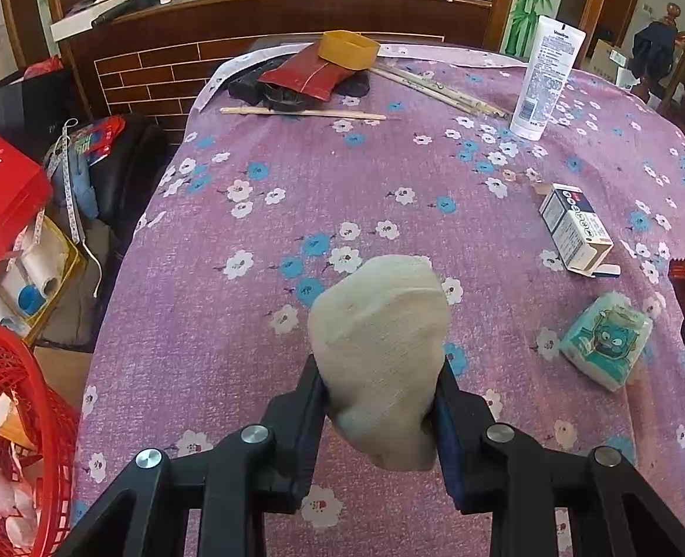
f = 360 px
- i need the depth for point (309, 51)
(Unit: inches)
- ~15.4 in
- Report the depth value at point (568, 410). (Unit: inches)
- ~7.7 in
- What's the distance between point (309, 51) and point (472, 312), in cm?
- ~37.2 cm
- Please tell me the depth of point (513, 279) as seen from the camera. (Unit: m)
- ~0.257 m
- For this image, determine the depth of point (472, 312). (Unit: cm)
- ~24.0 cm
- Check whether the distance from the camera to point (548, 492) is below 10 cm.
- yes
